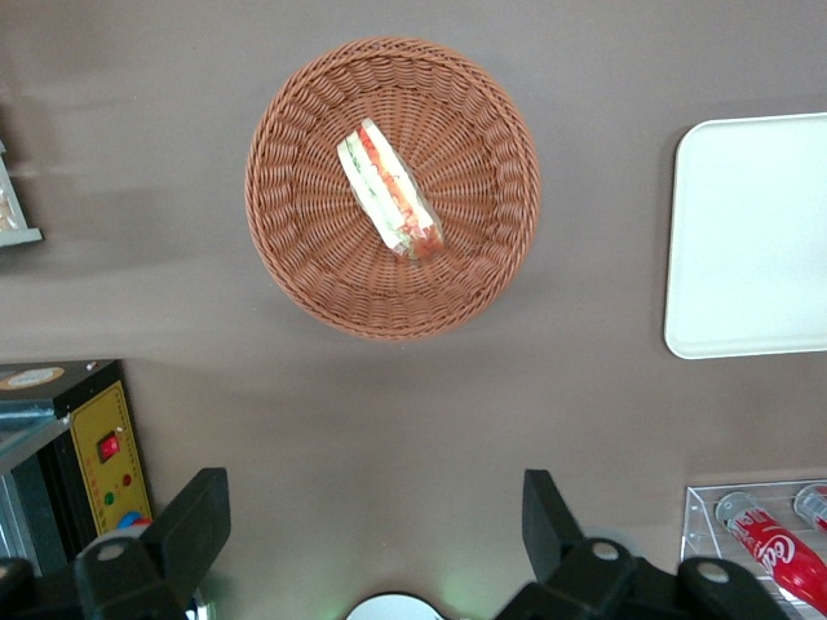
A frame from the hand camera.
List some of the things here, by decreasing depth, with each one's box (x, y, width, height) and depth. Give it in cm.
clear plastic bin: [681, 479, 146, 141]; 66.1 cm
white rectangular tray: [665, 114, 162, 245]; 56.5 cm
red soda bottle: [716, 492, 111, 123]; 53.1 cm
brown wicker basket: [246, 37, 294, 303]; 52.7 cm
black and yellow machine: [0, 360, 151, 214]; 50.8 cm
wrapped sandwich: [337, 119, 108, 141]; 44.5 cm

